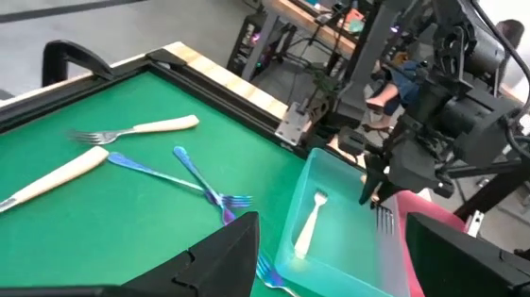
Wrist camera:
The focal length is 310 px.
Looking at the image, how far left or right of the fingertips is the cream-handled fork seen at (104, 137)?
[1] left by 293mm
[2] right by 293mm
[1] left by 293mm
Along the line the hand is pointing, how far ahead of the fingertips does the cream-handled fork seen at (104, 137) lie?
[1] 183mm
[2] 106mm
[3] 61mm
[4] 319mm
[4] 319mm
